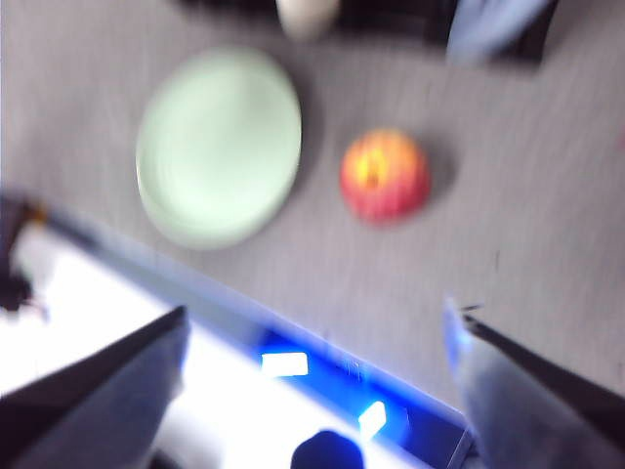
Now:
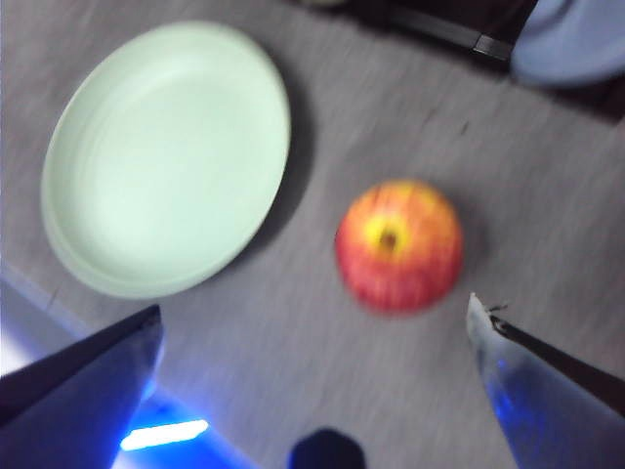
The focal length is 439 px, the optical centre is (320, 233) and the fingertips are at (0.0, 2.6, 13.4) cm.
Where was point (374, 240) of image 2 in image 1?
[363, 174]
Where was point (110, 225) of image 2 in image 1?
[186, 194]
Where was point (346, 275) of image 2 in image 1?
[348, 200]
